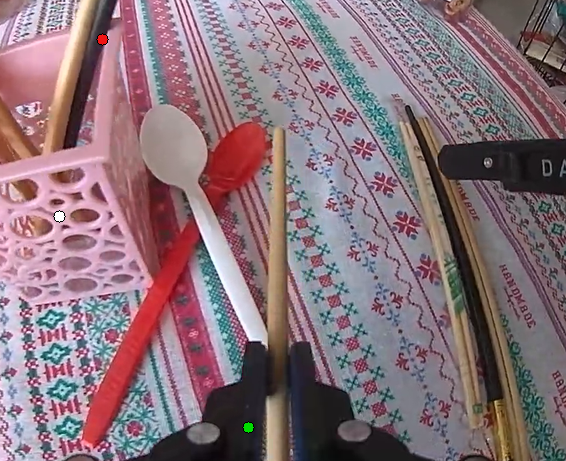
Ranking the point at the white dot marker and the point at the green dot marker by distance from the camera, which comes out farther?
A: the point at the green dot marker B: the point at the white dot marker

B

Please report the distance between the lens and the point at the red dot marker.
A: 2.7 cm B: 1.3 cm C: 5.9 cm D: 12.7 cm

D

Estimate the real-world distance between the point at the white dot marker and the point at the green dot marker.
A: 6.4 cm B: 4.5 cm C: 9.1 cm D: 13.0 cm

C

